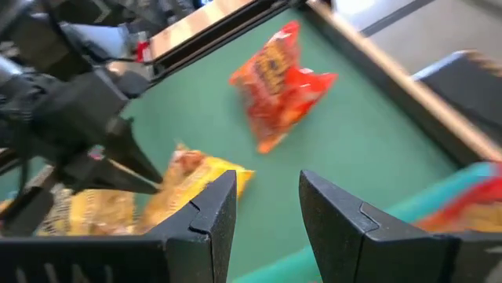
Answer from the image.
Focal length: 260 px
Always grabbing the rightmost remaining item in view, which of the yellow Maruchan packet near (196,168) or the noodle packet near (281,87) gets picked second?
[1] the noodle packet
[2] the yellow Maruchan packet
2
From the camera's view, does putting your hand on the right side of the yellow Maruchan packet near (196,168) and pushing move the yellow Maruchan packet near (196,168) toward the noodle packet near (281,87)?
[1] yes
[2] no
2
